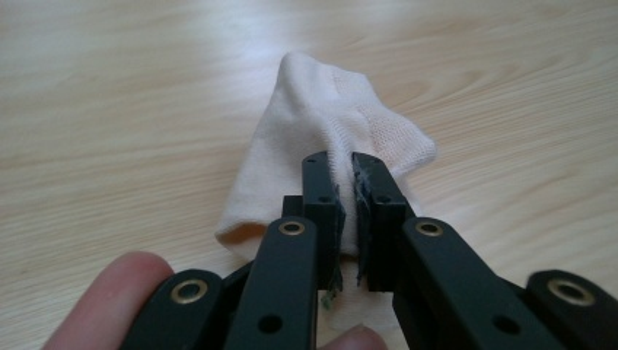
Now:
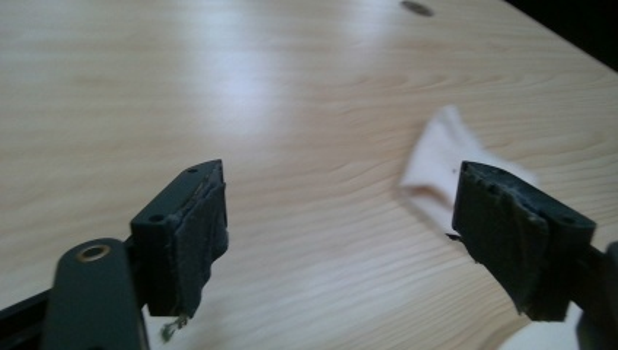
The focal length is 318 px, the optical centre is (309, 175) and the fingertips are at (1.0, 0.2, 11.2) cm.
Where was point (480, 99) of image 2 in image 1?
[530, 102]
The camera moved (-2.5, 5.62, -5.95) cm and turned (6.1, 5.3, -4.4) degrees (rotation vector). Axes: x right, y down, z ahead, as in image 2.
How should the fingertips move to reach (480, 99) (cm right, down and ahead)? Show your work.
Same point in image 1: (530, 102)
Lens distortion: small
Without the rotation = (530, 102) rotated by (-6.1, -5.3, 4.4) degrees = (489, 155)
Parallax in y = 155 - 99 = 56 px
Pixels from centre = 155 - 175 = -20 px
Depth = (focal length * move down - pixels from centre * move ahead) / parallax = (318 * 5.62 - (-20) * (-5.95)) / 56 = (1787.16 - 119) / 56 = 1668.16 / 56 = 29.8 cm
Right of the camera ≈ 16.2 cm
Down from the camera ≈ -7.1 cm
From the fingertips = (right, down, depth) - fingertips = (16.2, -7.1, 29.8) - (1.0, 0.2, 11.2) = (15.2, -7.3, 18.6) cm
Between the fingers? no
